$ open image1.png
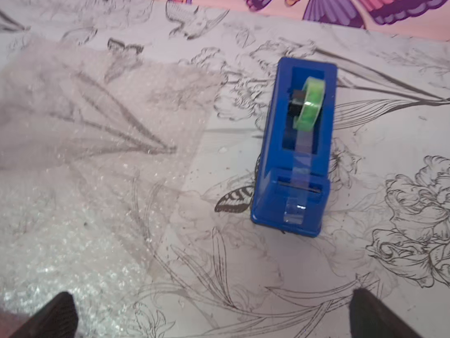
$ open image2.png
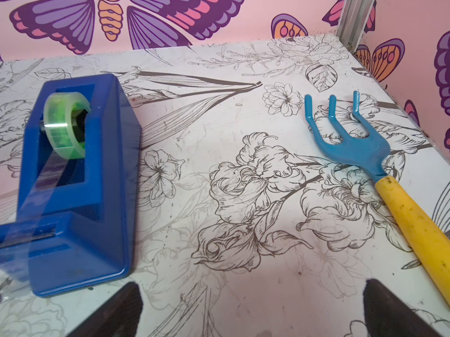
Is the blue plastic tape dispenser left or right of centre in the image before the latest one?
right
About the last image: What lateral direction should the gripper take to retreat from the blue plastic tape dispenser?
right
